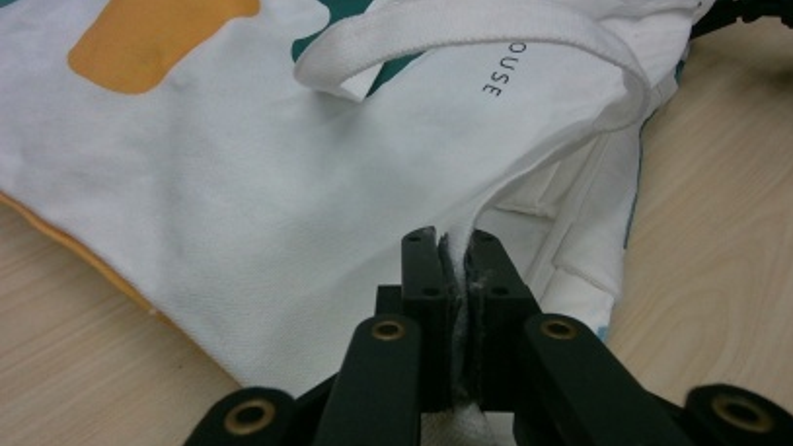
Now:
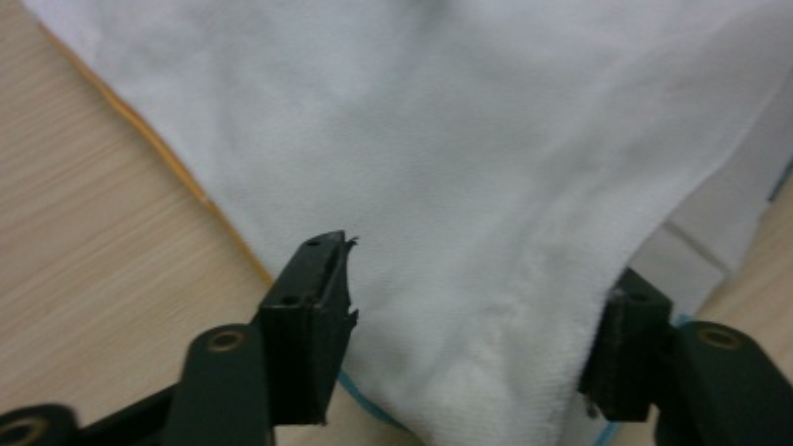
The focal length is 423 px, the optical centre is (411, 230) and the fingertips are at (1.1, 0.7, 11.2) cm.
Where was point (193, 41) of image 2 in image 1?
[137, 167]
